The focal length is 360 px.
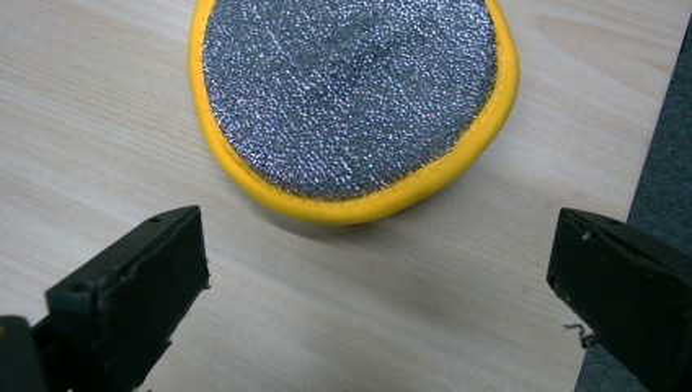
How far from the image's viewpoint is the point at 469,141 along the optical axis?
119mm

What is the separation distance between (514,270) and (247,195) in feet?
0.364

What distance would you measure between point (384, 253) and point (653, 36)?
0.482 feet

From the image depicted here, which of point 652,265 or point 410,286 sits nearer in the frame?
point 652,265

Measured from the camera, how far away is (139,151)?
0.153 metres

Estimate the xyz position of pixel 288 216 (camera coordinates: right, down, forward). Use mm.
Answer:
(-23, 8, 145)

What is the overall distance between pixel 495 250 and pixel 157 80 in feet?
0.529

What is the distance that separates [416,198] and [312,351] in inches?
2.82

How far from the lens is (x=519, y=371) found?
0.432 feet

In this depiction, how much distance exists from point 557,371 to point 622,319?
80mm

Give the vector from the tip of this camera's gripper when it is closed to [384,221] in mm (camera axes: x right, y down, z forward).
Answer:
(7, 2, 30)

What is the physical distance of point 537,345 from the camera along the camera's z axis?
133mm

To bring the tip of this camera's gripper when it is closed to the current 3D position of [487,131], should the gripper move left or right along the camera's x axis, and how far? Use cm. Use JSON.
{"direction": "right", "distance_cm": 3.9}

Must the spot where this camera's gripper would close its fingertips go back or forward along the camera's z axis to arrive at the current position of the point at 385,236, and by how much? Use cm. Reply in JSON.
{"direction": "forward", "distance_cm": 2.9}

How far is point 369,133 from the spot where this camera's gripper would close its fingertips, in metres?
0.032

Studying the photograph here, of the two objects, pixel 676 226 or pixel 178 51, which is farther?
pixel 676 226

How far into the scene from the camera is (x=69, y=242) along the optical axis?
148 millimetres

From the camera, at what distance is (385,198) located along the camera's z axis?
0.121 meters

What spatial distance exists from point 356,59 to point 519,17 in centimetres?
8.3

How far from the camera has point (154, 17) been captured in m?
0.162

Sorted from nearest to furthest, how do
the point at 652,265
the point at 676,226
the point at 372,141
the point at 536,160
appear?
the point at 652,265
the point at 372,141
the point at 536,160
the point at 676,226

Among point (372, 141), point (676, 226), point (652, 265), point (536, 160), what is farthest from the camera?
point (676, 226)

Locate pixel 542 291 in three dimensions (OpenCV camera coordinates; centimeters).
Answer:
(7.6, 3.6, 13.6)

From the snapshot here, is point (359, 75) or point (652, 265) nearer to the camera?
point (652, 265)

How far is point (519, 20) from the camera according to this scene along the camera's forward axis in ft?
0.502

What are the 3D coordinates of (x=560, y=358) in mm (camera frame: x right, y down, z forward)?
(81, 61, 132)

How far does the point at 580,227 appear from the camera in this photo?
0.077 m
